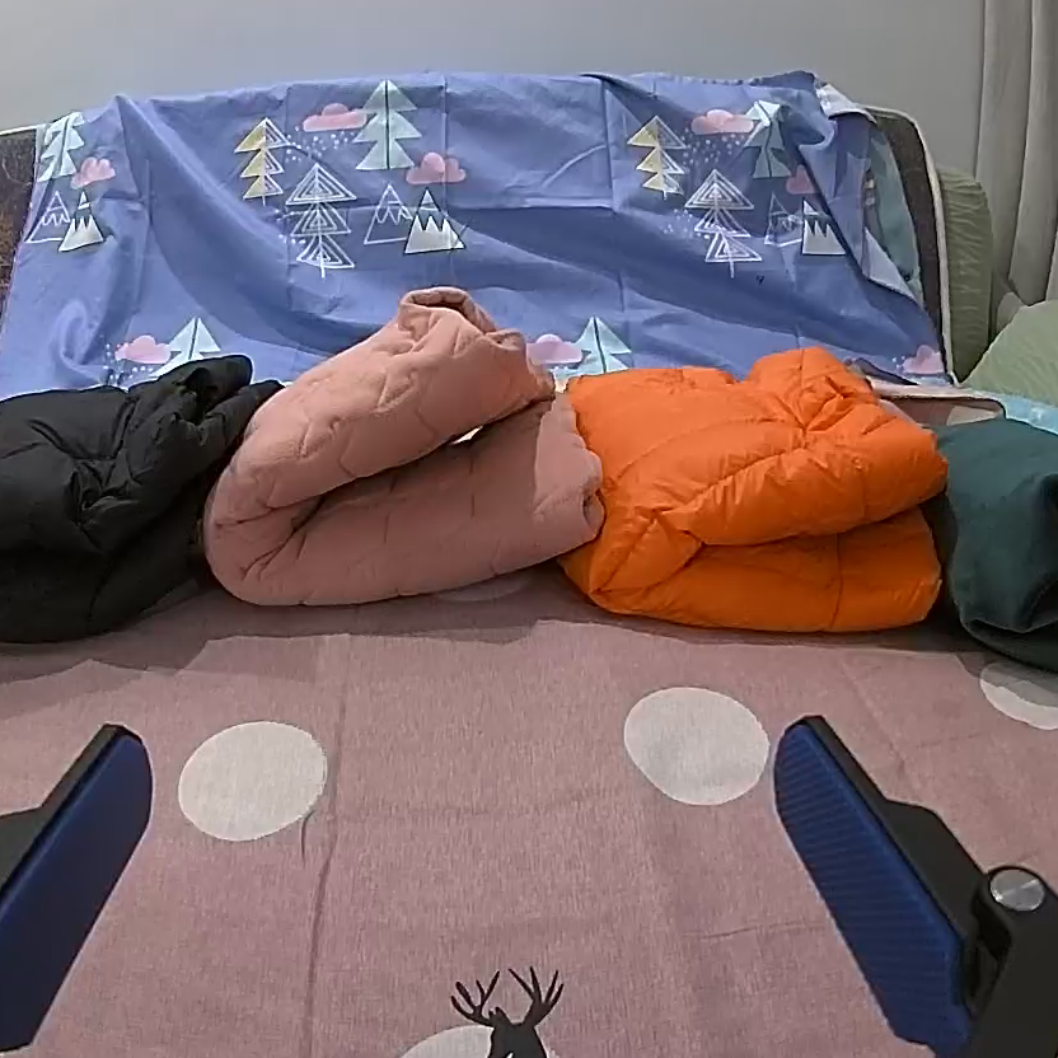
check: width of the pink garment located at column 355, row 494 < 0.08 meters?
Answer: No
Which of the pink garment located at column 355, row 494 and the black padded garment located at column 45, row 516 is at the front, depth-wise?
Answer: The black padded garment
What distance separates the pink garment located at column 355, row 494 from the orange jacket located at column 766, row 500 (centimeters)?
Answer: 21.1 centimeters
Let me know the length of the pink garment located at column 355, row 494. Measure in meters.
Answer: 0.210 meters
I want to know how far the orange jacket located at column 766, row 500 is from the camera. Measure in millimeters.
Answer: 370 millimeters
